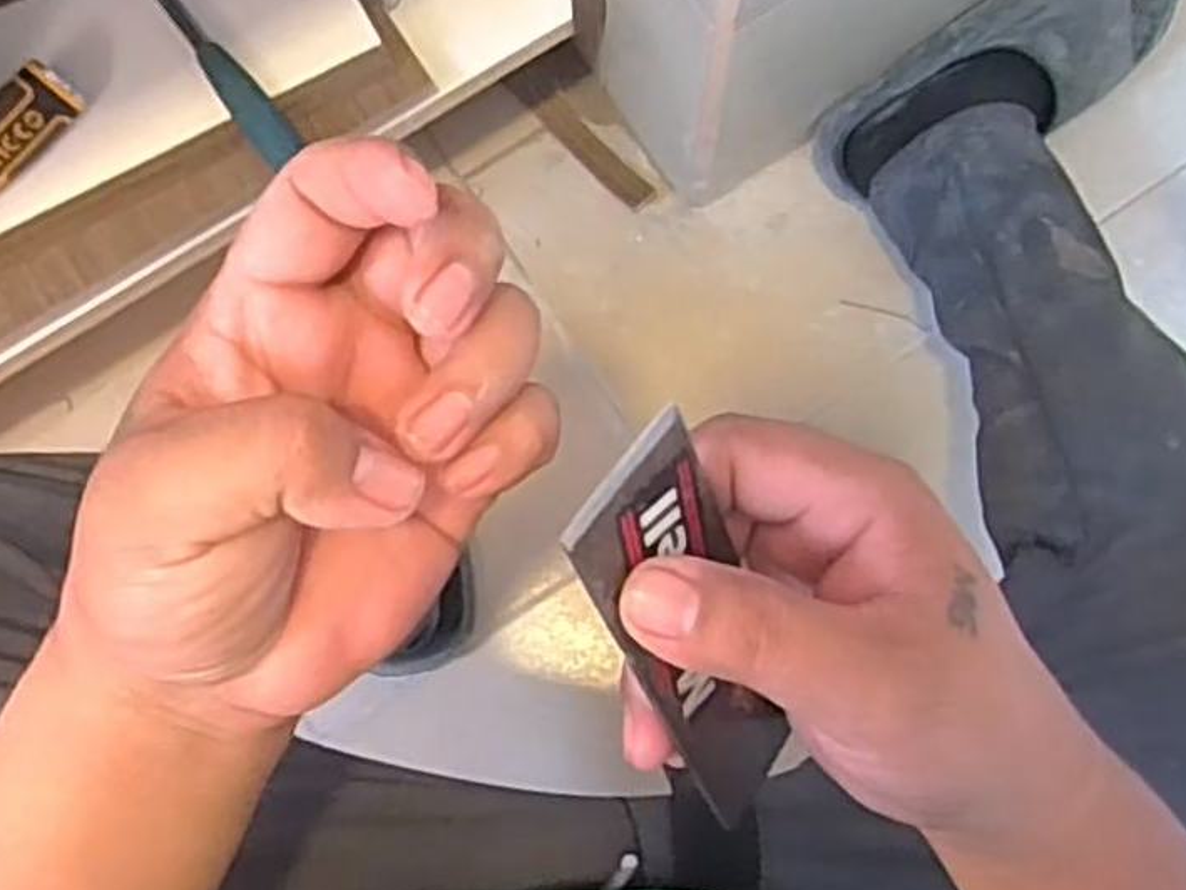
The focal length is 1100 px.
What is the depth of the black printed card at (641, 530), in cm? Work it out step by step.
Edge pixels: (614, 466), (754, 802)
Real size: about 8.9 cm
Size in the image = sqrt((754 - 614)^2 + (802 - 466)^2) = 364 px
Depth = focal length * real size / size in the image = 1100 * 8.9 / 364 = 26.9 cm
